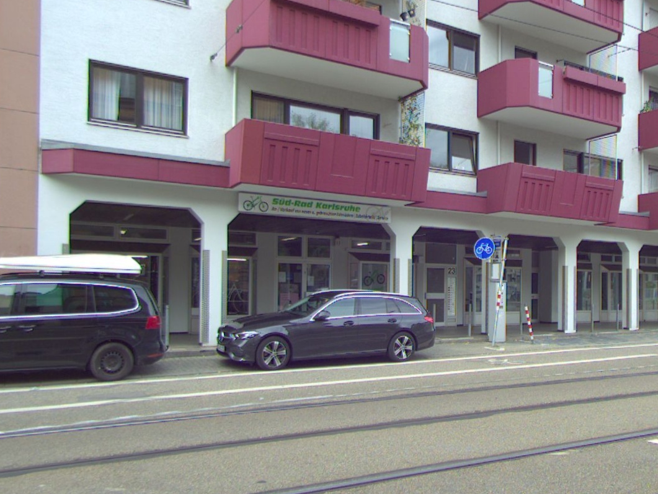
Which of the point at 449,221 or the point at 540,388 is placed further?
the point at 449,221

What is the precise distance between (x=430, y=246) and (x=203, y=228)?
9.70m

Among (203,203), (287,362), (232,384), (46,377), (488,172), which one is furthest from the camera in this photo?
(488,172)

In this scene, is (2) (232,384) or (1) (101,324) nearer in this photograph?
(2) (232,384)

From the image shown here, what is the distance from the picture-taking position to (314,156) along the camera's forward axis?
1388 centimetres

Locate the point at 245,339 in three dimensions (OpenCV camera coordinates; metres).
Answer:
(-1.53, 1.67, 11.68)

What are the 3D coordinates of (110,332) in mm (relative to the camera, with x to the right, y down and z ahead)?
(-3607, 1402, 10803)

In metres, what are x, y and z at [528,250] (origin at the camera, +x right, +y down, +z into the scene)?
(7.93, 0.12, 23.53)

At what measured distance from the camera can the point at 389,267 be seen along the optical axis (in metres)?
16.4

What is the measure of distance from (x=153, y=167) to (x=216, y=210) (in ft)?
5.52

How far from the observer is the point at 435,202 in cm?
1635

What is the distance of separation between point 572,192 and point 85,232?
44.2 ft

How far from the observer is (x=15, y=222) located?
1262 centimetres

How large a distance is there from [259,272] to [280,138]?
6.15 m

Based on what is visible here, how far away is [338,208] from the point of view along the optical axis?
15482 mm

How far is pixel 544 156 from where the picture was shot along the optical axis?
18802 millimetres

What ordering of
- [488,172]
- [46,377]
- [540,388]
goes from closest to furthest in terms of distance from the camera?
[540,388] → [46,377] → [488,172]

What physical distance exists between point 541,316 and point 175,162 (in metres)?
16.6

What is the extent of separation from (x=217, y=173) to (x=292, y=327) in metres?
3.97

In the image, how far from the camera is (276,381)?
942cm

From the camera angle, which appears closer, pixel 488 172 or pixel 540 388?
pixel 540 388

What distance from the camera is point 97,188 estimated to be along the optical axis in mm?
13322

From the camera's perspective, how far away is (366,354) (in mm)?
13179
